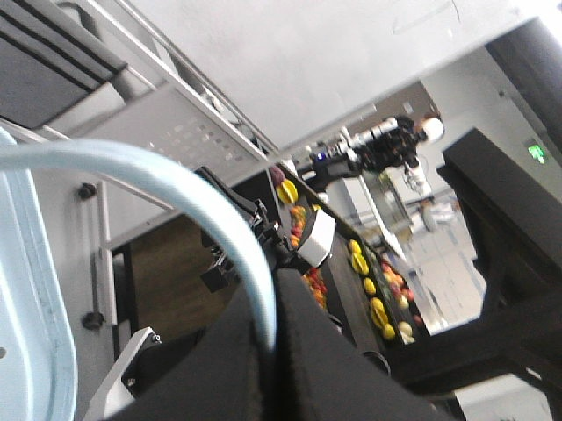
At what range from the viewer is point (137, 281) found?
152.1 cm

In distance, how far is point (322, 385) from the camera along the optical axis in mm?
67

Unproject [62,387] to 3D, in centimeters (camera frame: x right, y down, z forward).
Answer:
(-13.2, 12.5, 27.7)

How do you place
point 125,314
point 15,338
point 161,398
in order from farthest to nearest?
point 125,314 > point 15,338 > point 161,398

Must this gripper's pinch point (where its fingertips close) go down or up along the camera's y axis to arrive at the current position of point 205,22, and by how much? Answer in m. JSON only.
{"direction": "up", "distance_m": 0.374}

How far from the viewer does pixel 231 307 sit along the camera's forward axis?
94mm

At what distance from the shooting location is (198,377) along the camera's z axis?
0.07 meters

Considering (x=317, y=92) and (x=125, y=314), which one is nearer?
(x=317, y=92)

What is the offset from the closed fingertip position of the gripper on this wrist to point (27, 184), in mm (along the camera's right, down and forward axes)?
(-138, -34, 128)

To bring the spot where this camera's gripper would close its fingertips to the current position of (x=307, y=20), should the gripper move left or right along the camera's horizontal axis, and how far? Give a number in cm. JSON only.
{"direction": "right", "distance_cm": 7.9}

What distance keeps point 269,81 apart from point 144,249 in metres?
0.82

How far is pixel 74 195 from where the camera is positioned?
1631 millimetres

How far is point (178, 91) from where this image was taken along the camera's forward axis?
101.0cm

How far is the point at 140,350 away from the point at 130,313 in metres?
1.05

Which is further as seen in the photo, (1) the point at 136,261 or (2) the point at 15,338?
(1) the point at 136,261

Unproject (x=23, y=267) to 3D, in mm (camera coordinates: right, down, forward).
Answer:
(-148, 46, 262)

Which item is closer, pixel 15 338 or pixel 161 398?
pixel 161 398

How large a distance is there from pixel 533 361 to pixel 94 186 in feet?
5.07

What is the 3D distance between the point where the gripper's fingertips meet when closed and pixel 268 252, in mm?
322

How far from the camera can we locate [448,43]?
1.08m

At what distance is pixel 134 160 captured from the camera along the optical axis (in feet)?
0.27

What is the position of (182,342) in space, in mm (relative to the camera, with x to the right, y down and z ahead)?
(-95, 164, 469)

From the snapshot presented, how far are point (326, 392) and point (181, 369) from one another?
0.91 inches

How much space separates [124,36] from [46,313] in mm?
703

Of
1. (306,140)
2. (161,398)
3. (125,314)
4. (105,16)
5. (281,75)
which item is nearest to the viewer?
(161,398)

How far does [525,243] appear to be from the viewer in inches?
40.36

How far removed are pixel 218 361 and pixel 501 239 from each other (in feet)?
3.92
